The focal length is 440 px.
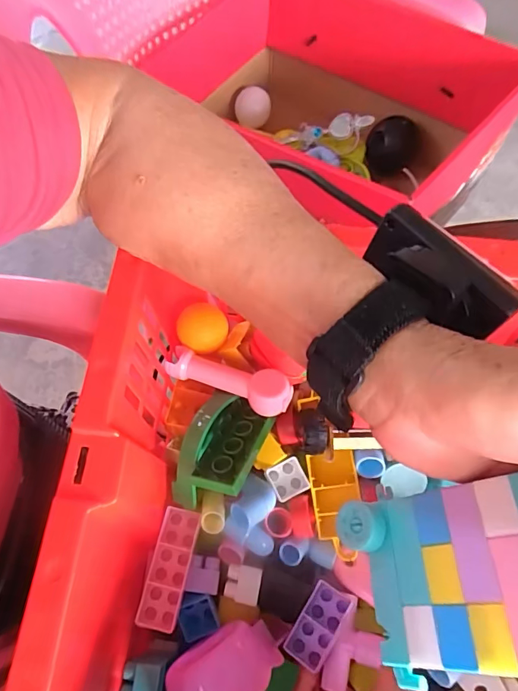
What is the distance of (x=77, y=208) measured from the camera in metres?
0.26

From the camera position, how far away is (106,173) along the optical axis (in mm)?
226

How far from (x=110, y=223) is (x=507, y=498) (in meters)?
0.23

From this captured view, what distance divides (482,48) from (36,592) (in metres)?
0.67

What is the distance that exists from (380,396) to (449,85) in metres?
0.57

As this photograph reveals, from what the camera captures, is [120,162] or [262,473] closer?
[120,162]

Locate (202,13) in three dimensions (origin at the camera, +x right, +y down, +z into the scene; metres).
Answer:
(-0.081, -0.453, 0.641)

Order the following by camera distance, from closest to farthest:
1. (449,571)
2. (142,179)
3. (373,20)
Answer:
1. (449,571)
2. (142,179)
3. (373,20)

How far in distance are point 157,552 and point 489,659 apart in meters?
0.19

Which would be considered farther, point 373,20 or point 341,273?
point 373,20

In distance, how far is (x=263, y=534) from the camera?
290 millimetres

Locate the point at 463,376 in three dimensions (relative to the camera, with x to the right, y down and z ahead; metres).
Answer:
(0.072, 0.012, 0.162)

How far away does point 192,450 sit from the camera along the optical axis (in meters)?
0.28

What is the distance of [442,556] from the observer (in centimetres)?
19.5

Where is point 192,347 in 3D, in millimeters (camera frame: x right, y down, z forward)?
(-48, 3, 313)

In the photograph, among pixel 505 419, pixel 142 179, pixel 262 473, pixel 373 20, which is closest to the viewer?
pixel 505 419

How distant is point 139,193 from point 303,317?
101mm

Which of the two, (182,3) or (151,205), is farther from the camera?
(182,3)

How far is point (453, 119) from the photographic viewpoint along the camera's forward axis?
0.65 meters

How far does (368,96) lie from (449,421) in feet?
2.15

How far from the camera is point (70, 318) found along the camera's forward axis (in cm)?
38.3

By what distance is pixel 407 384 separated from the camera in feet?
0.57

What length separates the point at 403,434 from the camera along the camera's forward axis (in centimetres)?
18.2
